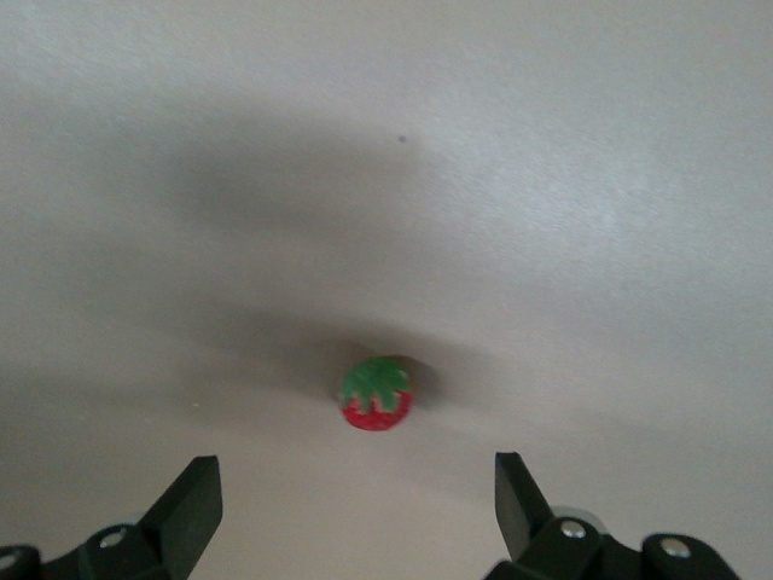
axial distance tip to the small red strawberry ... 27 mm
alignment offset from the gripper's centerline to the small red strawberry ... Right 6 mm; up 15 mm
